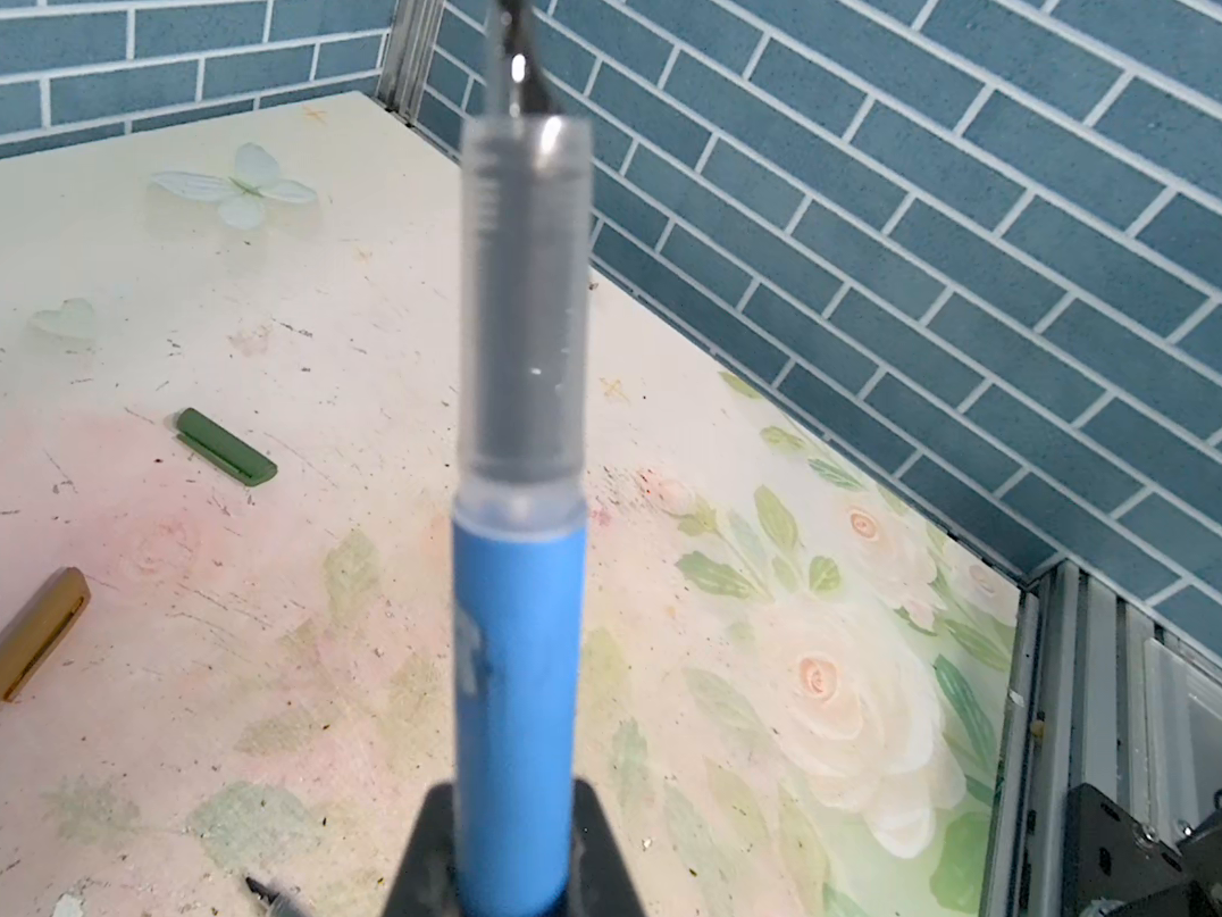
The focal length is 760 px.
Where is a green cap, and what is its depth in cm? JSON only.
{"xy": [227, 449], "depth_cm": 41.0}
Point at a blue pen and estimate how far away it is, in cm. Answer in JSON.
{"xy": [519, 691], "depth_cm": 6.6}
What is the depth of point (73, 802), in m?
0.289
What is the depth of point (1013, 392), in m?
0.592
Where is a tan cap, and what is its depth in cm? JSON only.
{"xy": [28, 636], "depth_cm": 31.3}
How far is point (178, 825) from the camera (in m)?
0.295
